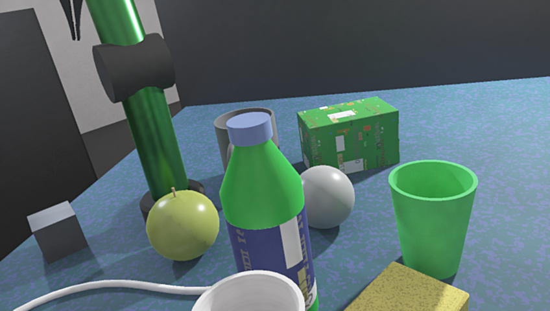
**Question:** Would you say the cube near (57, 232) or the spot at (418, 253) is farther from the camera? Reply in plain English.
**Answer:** I think the cube near (57, 232).

**Question:** Say whether the ball near (327, 196) sits closer to the lens than the cup near (432, 219) does.
**Answer:** No.

**Question:** How far is the spot at (522, 25) from me, looking through this camera in inches? Reply in plain English.
**Answer:** Somewhere near 29.1 inches.

